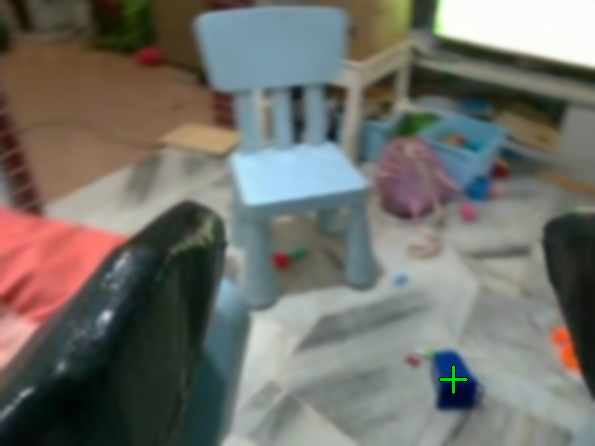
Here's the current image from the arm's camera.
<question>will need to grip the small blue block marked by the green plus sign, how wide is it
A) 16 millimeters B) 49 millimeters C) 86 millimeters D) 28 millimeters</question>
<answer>C</answer>
